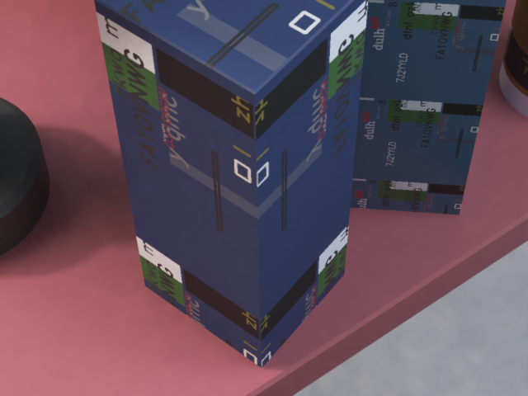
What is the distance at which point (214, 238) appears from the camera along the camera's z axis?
482mm

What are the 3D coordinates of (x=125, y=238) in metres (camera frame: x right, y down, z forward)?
(-0.072, 0.021, 0.590)

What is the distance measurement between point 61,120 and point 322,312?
0.190 metres

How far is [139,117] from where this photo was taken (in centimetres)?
45.2

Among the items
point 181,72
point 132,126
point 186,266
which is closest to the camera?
point 181,72

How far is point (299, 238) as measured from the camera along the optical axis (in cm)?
49.3

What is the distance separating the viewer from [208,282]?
20.35 inches

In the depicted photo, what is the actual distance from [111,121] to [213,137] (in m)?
0.224

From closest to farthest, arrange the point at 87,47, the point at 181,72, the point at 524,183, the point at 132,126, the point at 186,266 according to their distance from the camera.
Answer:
1. the point at 181,72
2. the point at 132,126
3. the point at 186,266
4. the point at 524,183
5. the point at 87,47

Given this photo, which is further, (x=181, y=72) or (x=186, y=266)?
(x=186, y=266)

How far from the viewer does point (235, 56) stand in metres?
0.395

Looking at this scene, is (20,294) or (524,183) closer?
(20,294)

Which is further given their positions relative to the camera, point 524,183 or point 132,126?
point 524,183

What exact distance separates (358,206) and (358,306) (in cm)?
6.0

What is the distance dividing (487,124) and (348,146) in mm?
174

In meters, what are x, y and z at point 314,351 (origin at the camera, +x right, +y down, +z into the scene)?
(0.025, 0.074, 0.550)

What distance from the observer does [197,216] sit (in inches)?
18.82

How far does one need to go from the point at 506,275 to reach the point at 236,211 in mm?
1271

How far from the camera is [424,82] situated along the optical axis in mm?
517

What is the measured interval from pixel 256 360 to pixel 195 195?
0.365 ft

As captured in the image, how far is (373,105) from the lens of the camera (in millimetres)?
532

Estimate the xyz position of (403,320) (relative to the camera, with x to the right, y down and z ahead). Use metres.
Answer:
(0.072, 0.063, 0.588)

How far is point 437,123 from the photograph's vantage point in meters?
0.538
